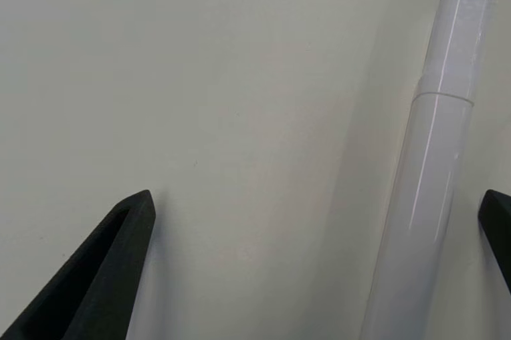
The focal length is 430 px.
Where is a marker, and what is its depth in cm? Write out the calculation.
Pixel: (425, 211)
Edge pixels: (388, 207), (448, 219)
Size in pixels = √((448 - 388)² + (219 - 207)²) = 61 px
Actual size ≈ 1.6 cm
Depth = focal length × actual size / size in pixels = 430 × 1.6 / 61 = 11.3 cm
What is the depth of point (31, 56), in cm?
14.3
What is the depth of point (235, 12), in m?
0.138
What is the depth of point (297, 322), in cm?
13.1
